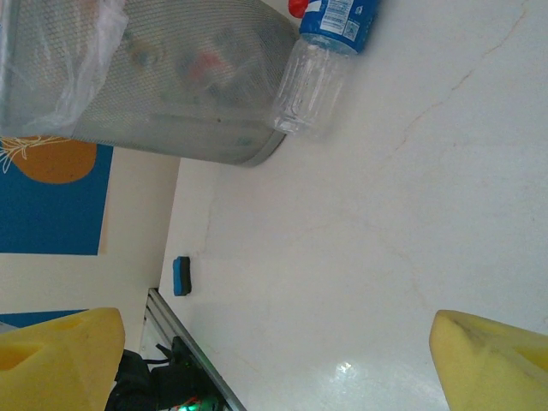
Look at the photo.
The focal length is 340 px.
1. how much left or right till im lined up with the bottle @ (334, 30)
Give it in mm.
right 52 mm
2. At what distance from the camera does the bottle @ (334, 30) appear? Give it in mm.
301 mm
